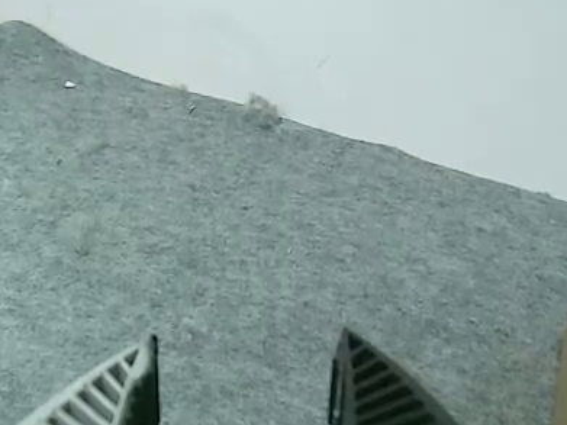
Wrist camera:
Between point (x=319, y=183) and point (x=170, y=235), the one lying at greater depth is point (x=319, y=183).
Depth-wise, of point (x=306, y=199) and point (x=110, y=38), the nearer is point (x=306, y=199).
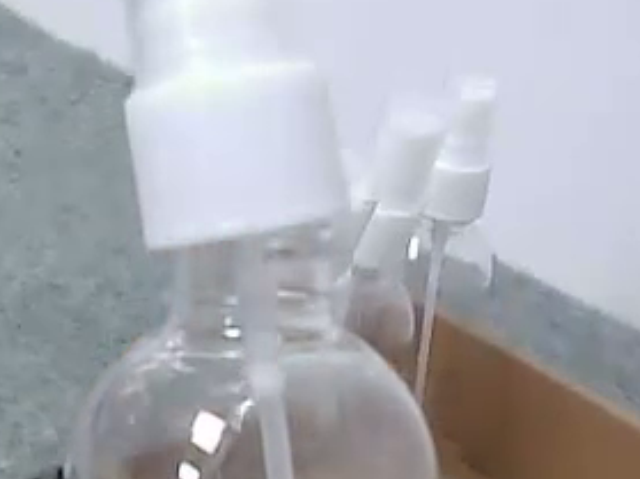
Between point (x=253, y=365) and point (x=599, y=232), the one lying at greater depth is point (x=599, y=232).
